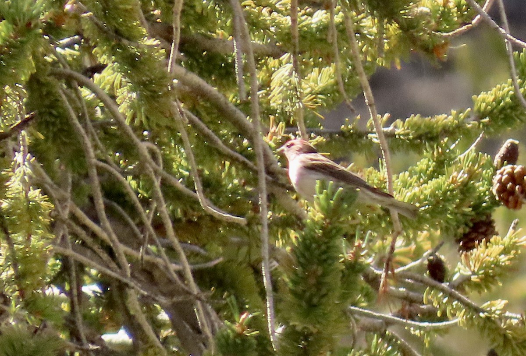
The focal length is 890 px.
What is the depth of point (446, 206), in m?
0.824
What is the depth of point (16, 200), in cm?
64.2
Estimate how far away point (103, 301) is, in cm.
95.6
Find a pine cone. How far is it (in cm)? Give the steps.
Location: (477, 234)
Edges: (458, 248), (494, 220)
Span in the image = sqrt((494 - 458)^2 + (248 - 220)^2) = 46 px
True span: about 4.5 cm
Depth = focal length * true span / span in the image = 890 * 4.5 / 46 = 87.1 cm
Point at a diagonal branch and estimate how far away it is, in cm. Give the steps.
Location: (379, 135)
Edges: (345, 11), (385, 287)
Span in the image = sqrt((385 - 345)^2 + (287 - 11)^2) = 279 px
True span: about 23.0 cm
Depth = focal length * true span / span in the image = 890 * 23.0 / 279 = 73.4 cm
